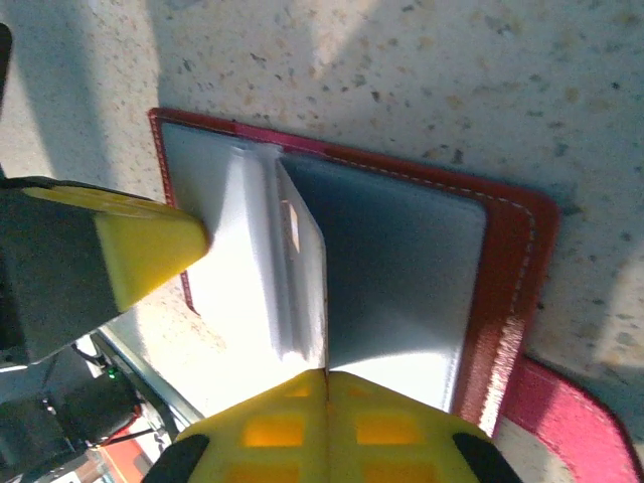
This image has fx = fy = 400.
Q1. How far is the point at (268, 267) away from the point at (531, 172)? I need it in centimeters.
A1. 9.5 centimeters

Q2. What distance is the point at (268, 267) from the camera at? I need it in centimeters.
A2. 14.6 centimeters

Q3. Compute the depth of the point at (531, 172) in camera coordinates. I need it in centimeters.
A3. 7.6 centimeters

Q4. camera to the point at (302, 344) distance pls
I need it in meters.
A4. 0.150 meters

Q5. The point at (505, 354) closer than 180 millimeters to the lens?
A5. yes

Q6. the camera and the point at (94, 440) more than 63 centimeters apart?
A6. no

